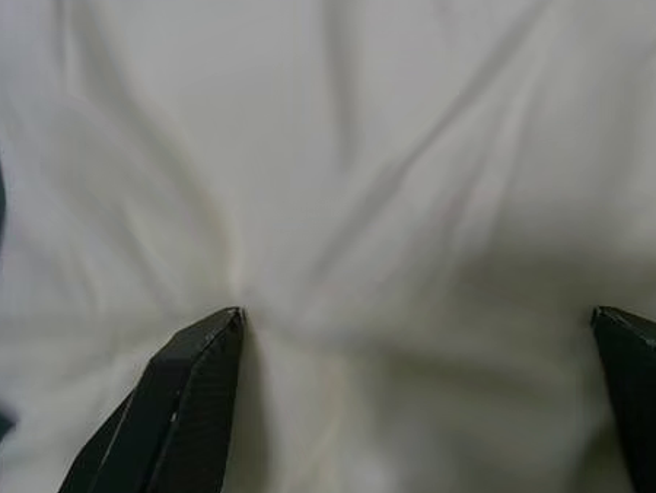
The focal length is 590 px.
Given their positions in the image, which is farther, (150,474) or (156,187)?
(156,187)

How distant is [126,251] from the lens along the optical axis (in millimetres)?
115

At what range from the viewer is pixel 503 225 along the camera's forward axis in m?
0.106

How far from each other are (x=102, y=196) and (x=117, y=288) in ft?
0.062

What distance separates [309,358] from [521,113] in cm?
6.0

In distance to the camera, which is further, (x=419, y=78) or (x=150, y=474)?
(x=419, y=78)

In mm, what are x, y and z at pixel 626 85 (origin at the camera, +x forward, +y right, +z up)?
(109, 57, 31)

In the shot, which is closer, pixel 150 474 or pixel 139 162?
pixel 150 474

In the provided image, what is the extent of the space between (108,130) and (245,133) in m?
0.029

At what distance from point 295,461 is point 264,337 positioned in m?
0.023

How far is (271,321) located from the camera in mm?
109

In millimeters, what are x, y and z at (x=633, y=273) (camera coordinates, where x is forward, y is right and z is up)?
(106, 57, -5)

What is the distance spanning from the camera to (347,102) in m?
0.114

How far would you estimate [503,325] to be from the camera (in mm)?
105

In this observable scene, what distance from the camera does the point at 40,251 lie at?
118mm

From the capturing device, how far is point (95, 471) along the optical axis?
70 millimetres

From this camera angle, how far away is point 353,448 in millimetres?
103

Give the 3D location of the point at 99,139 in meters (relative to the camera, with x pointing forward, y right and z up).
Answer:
(0.121, -0.046, 0.021)

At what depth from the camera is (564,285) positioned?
10.6 centimetres

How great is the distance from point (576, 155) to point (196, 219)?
0.073 metres
